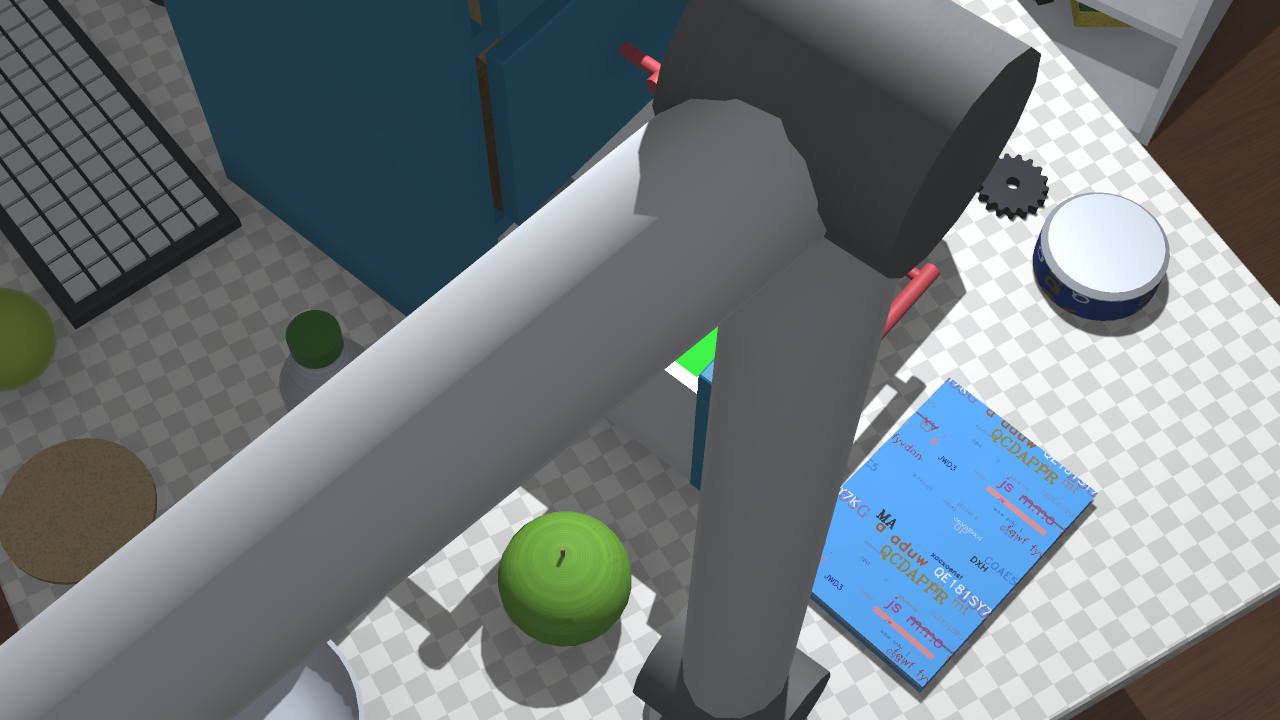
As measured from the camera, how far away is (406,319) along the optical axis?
0.47 meters

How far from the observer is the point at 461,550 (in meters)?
1.06

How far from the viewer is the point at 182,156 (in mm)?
1187

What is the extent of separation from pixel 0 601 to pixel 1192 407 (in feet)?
4.63

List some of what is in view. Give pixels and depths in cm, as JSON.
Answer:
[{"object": "book", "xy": [941, 531], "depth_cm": 106.1}, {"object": "coaster", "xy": [75, 508], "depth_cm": 107.2}]

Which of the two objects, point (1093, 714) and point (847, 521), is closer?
point (847, 521)

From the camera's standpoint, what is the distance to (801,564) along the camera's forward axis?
0.71 m

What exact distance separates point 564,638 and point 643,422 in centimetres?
14.5

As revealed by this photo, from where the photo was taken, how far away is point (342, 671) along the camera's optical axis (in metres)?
1.00

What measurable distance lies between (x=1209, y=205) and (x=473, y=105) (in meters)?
1.61

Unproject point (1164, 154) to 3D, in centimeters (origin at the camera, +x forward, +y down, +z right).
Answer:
(228.1, -27.3, 69.7)

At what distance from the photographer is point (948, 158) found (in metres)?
0.44

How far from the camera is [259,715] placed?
39.77 inches

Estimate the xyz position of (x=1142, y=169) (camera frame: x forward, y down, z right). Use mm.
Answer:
(1204, -134, 353)

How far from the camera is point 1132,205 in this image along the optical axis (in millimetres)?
1148

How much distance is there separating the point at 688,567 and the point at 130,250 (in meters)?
0.43

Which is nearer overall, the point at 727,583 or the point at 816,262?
the point at 816,262

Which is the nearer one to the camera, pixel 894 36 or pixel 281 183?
pixel 894 36
